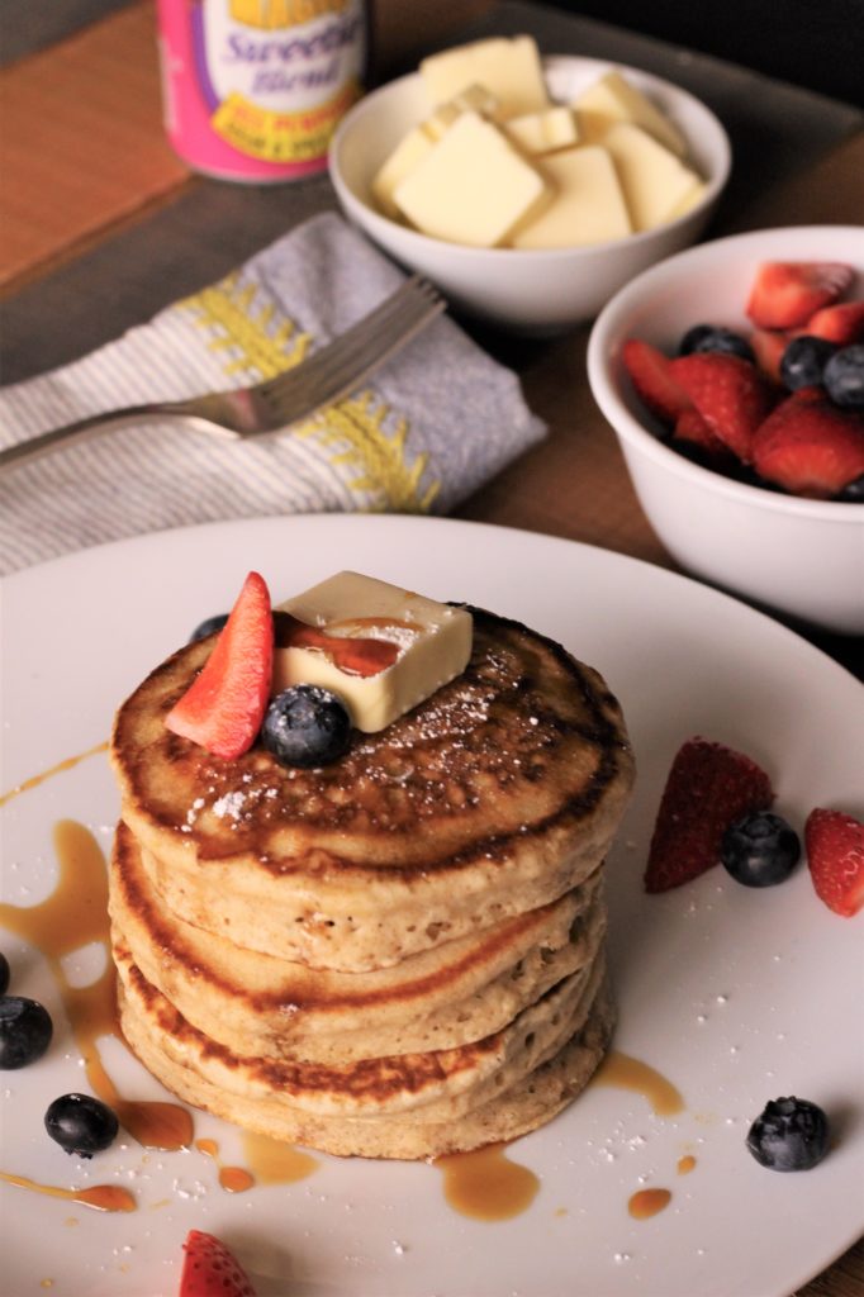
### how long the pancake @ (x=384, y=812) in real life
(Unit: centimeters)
Measured end to end, the pancake @ (x=384, y=812) is approximately 9.5 centimeters.

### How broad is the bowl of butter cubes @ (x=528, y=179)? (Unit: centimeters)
To fit around the bowl of butter cubes @ (x=528, y=179), the fingers should spread 11.5 centimeters.

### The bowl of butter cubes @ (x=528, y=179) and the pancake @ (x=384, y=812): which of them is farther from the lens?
Of the bowl of butter cubes @ (x=528, y=179) and the pancake @ (x=384, y=812), the more distant from the viewpoint is the bowl of butter cubes.

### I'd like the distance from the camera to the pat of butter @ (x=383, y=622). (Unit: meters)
From the lens, the pat of butter @ (x=383, y=622) is about 0.481 meters away.

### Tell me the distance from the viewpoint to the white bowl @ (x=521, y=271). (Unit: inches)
The z-distance from the camera to the white bowl @ (x=521, y=271) is 27.0 inches.

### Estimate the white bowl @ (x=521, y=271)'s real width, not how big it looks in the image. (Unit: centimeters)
The width of the white bowl @ (x=521, y=271) is 10.7 centimeters.

